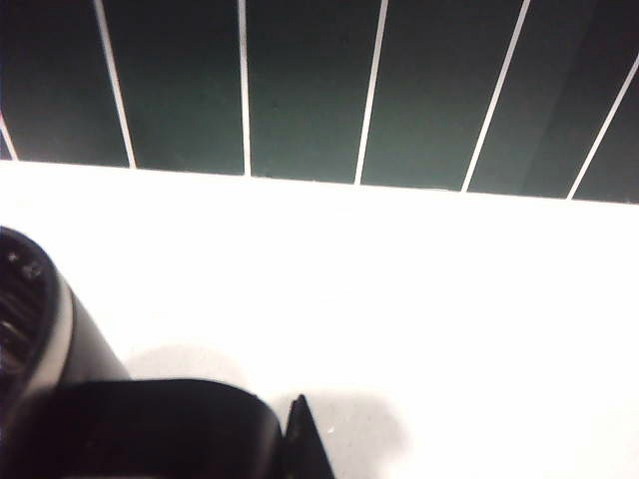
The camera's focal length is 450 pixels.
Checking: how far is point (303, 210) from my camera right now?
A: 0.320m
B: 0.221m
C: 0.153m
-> A
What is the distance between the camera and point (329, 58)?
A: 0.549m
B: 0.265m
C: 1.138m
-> B
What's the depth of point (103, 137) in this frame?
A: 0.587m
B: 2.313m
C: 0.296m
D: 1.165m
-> C
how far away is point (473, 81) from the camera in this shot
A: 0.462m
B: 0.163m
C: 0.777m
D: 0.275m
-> D
